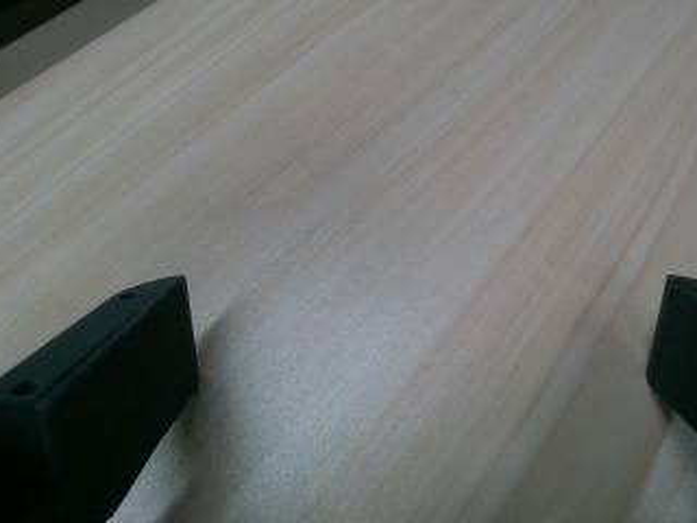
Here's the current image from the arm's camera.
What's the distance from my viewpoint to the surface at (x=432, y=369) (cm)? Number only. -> 7.3
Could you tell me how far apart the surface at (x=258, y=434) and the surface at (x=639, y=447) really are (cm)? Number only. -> 5.6
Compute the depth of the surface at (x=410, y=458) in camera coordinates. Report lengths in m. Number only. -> 0.068
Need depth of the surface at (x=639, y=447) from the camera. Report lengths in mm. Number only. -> 65
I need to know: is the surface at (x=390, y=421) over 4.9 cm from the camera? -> Yes.
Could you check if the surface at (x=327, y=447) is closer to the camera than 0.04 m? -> No.
